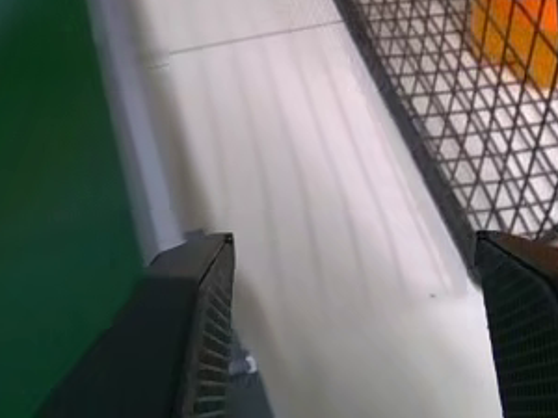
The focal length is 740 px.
From this vantage point, how far off is the point at (214, 56)?
Answer:
31.2cm.
How far off is the point at (415, 262) from whoever took this picture?
Answer:
24.0cm.
Which sits further from the lens, the point at (443, 188) or the point at (121, 223)?
Answer:
The point at (443, 188).
does the point at (384, 2) sit further than 19cm away from the lens
Answer yes or no.
Answer:
Yes.
